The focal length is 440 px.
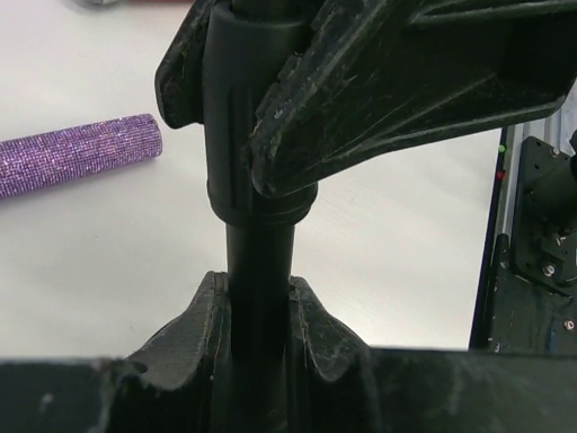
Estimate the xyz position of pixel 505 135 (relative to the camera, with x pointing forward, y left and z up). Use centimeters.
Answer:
(55.7, -26.7, 9.9)

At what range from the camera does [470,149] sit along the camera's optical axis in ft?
1.678

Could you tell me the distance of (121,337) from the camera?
29.8 centimetres

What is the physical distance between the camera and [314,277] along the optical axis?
0.369 meters

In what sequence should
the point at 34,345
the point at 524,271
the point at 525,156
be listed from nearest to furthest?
1. the point at 34,345
2. the point at 524,271
3. the point at 525,156

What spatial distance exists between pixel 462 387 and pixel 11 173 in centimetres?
33.8

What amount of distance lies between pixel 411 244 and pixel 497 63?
1.062ft

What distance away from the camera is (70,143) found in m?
0.320

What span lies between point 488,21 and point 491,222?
419 millimetres

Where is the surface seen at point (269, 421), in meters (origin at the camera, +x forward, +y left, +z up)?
(0.136, 0.006, -0.064)

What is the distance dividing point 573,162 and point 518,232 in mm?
82

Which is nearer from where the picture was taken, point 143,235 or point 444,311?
point 143,235

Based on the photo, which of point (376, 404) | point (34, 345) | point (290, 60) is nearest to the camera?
point (376, 404)

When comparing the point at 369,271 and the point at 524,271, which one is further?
the point at 524,271

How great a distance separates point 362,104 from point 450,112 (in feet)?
0.088

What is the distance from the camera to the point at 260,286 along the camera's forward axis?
111 millimetres

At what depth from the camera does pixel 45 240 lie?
313mm

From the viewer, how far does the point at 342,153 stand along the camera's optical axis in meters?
0.091

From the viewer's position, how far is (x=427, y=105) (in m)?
0.100

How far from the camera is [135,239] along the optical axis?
13.21 inches

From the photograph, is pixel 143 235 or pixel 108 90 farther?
pixel 108 90

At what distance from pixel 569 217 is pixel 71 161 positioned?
463mm

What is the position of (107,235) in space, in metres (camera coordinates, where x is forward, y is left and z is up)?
(0.330, 0.138, -0.014)
